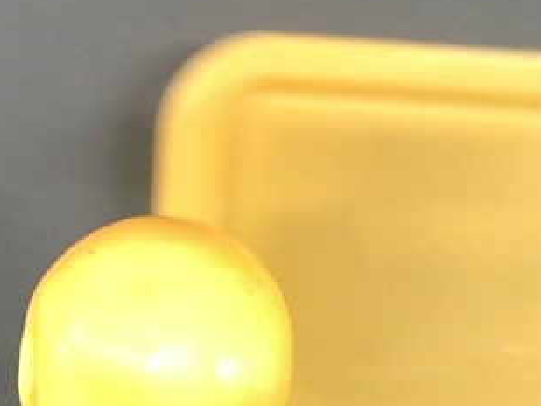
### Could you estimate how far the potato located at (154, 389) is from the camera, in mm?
In camera coordinates, the potato located at (154, 389) has a depth of 131 millimeters.

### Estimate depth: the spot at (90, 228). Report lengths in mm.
From where the picture was taken, the spot at (90, 228) is about 269 millimeters away.

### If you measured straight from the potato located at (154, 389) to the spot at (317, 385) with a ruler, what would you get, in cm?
Measured in 3D, the distance from the potato located at (154, 389) to the spot at (317, 385) is 18.3 centimeters.

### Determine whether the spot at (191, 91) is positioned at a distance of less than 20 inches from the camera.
Yep

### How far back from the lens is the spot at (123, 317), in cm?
The distance between the lens and the spot at (123, 317) is 13.3 centimeters.

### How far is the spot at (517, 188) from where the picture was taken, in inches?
Looking through the camera, the spot at (517, 188) is about 11.5 inches away.

